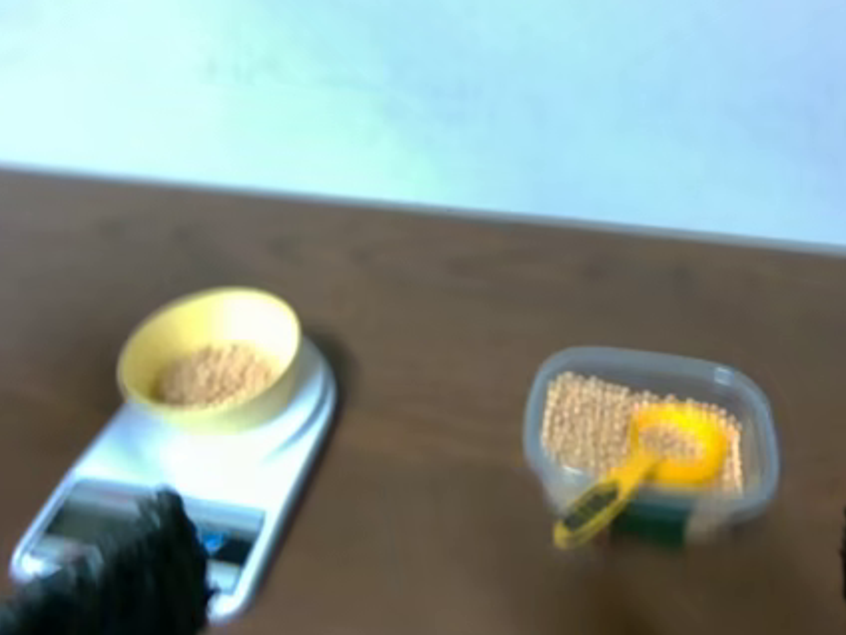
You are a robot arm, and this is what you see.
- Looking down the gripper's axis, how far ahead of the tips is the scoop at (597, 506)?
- The scoop at (597, 506) is 0.207 metres ahead.
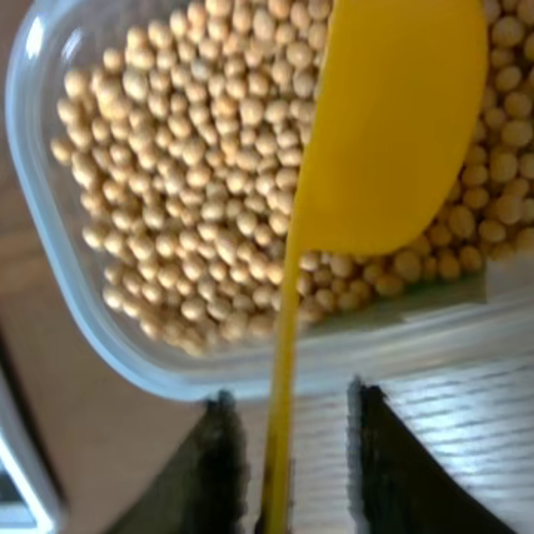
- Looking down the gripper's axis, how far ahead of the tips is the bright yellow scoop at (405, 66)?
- The bright yellow scoop at (405, 66) is 0.038 metres ahead.
